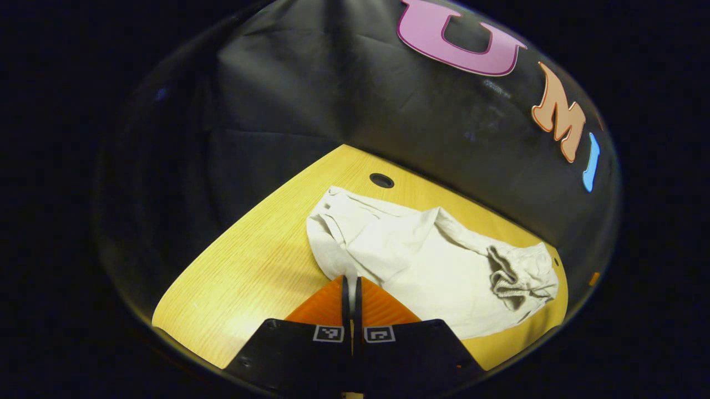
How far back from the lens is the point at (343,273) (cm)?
14.7

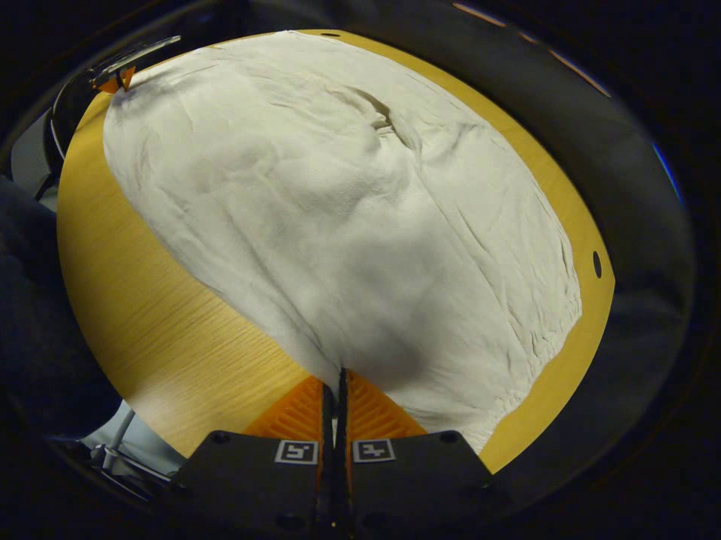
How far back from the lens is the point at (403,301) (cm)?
17.0

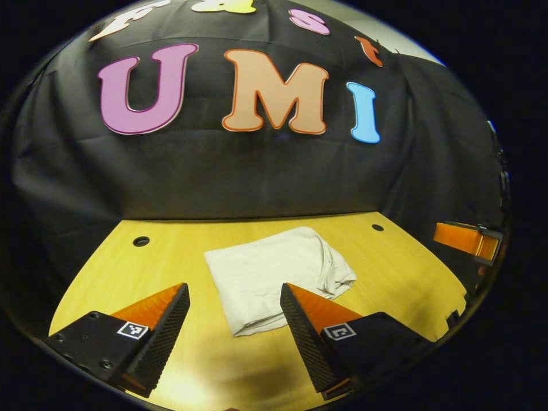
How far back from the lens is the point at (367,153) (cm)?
63.3

